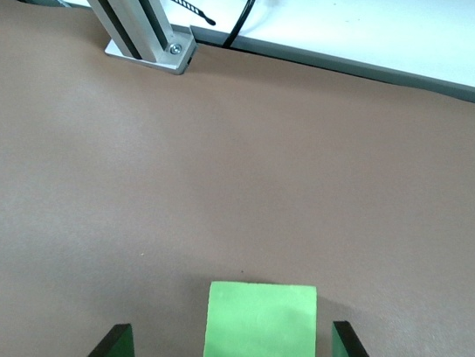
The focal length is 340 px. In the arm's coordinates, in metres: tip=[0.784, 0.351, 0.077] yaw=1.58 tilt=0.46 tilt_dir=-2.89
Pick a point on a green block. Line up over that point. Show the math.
Green block: pixel (259, 354)
Going straight down, the gripper lands at: (238, 327)
Error right in the image ~ 0.012 m
Error up in the image ~ -0.014 m
Image right, in the arm's axes = (cos(yaw), sin(yaw)) = (cos(1.58), sin(1.58)) = (-0.009, 1.000)
Image up, in the arm's axes = (-sin(yaw), cos(yaw)) = (-1.000, -0.009)
Move = error right * image right + error up * image up = 0.012 * (-0.009, 1.000) + (-0.014) * (-1.000, -0.009) = (0.014, 0.012) m
Goal = tip + move = (0.784, 0.351) + (0.014, 0.012) = (0.798, 0.363) m
Length of the move = sqrt(0.014**2 + 0.012**2) = 0.018 m
Lined up to begin with (within 0.02 m)? 0.018 < 0.02, so yes
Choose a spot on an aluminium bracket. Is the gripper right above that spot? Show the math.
Aluminium bracket: pixel (146, 37)
Going straight down, the gripper lands at: (238, 327)
Error right in the image ~ -0.085 m
Error up in the image ~ 0.232 m
Image right, in the arm's axes = (cos(yaw), sin(yaw)) = (cos(1.58), sin(1.58)) = (-0.009, 1.000)
Image up, in the arm's axes = (-sin(yaw), cos(yaw)) = (-1.000, -0.009)
Move = error right * image right + error up * image up = -0.085 * (-0.009, 1.000) + 0.232 * (-1.000, -0.009) = (-0.231, -0.087) m
Goal = tip + move = (0.784, 0.351) + (-0.231, -0.087) = (0.553, 0.264) m
Length of the move = sqrt((-0.231)**2 + (-0.087)**2) = 0.247 m
Lined up (within 0.02 m)? 0.247 >= 0.02, so no
